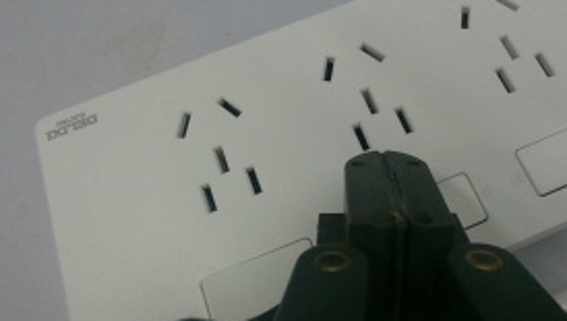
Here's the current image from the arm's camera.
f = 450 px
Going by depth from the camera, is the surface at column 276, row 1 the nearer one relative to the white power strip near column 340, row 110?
no

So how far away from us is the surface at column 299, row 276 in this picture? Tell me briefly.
Maybe 6.8 centimetres.

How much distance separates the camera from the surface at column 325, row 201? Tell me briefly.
I'd say 11.8 centimetres.

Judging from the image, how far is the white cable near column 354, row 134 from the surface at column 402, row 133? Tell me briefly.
There isn't a white cable in this view.

